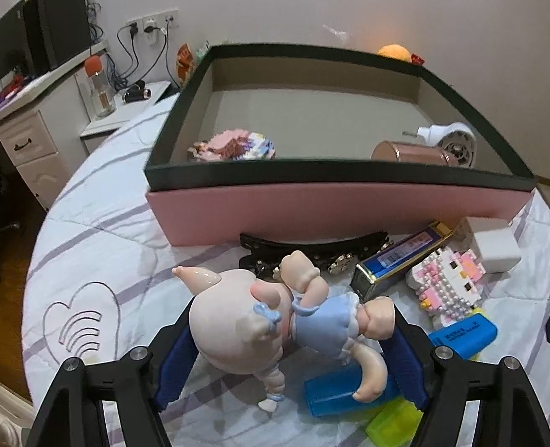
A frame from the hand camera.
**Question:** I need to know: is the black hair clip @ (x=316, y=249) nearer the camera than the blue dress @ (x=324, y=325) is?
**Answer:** Nope

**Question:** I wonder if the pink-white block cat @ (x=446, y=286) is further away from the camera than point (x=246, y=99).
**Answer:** Nope

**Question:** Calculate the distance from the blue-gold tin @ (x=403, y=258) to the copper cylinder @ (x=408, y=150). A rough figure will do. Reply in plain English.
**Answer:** They're about 0.07 meters apart.

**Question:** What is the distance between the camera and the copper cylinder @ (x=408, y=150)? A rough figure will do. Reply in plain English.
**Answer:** 0.14 meters.

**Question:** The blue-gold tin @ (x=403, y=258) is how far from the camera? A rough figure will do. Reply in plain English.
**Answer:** The blue-gold tin @ (x=403, y=258) sits about 0.13 meters away.

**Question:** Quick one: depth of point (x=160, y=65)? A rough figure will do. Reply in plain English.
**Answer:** It's about 0.93 meters away.

